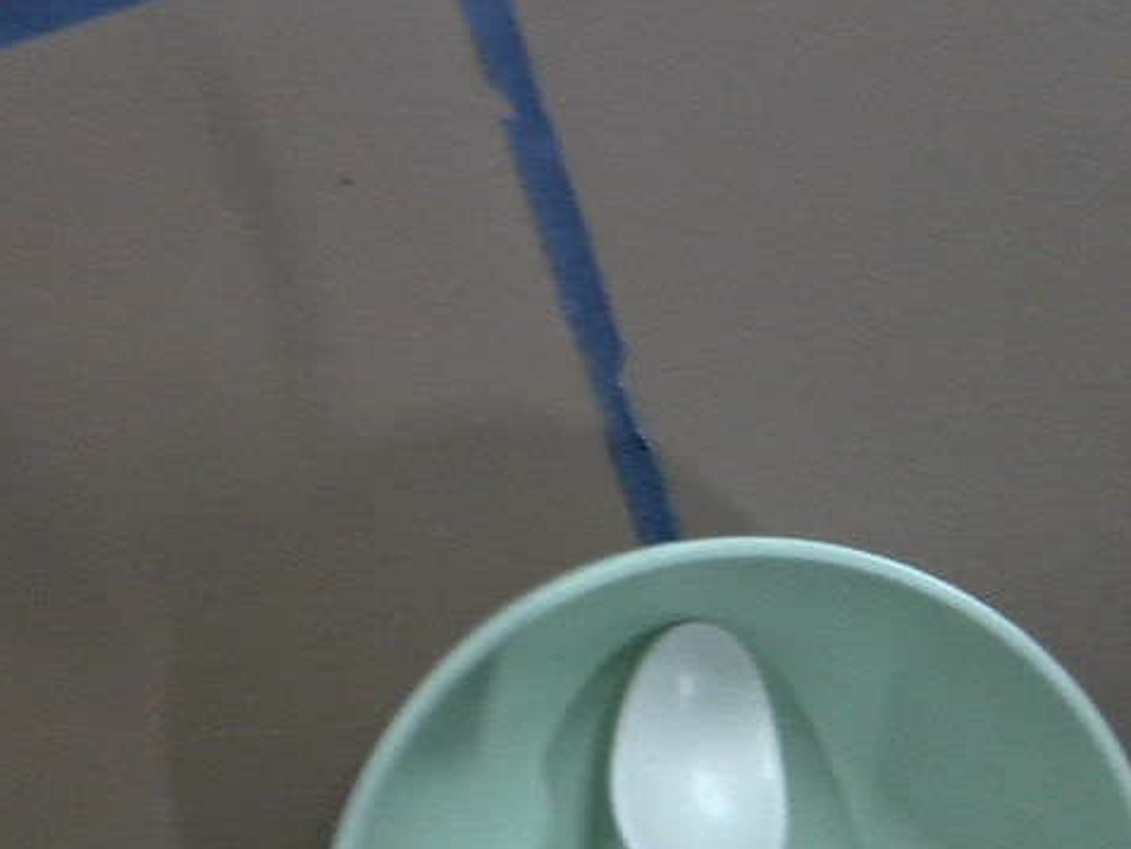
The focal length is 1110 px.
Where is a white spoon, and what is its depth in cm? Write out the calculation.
Position in the image: (695, 769)
Endpoints: (614, 806), (786, 806)
Size in pixels = 786 − 614 = 172 px
Actual size ≈ 3.2 cm
Distance from the camera = focal length × actual size ÷ size in pixels = 1110 × 3.2 ÷ 172 = 20.7 cm
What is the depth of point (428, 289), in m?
0.22
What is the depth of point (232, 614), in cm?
21.8
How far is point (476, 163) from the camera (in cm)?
21.7
